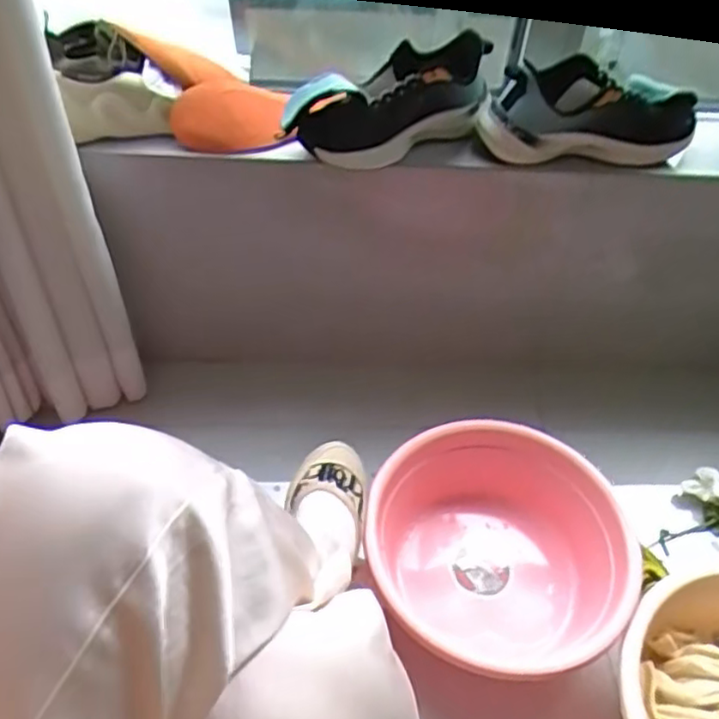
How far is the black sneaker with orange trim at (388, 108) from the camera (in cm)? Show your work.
Edges: (282, 132), (493, 47)
True size ~ 28.4 cm
Apparent size = sqrt((493 - 282)**2 + (132 - 47)**2) = 227 px
Focal length ~ 660 px
Distance from the camera = focal length * true size / apparent size = 660 * 28.4 / 227 = 82.6 cm
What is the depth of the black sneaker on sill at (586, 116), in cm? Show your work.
Edges: (477, 114), (696, 117)
True size ~ 28.4 cm
Apparent size = sqrt((696 - 477)**2 + (117 - 114)**2) = 219 px
Distance from the camera = focal length * true size / apparent size = 660 * 28.4 / 219 = 85.6 cm
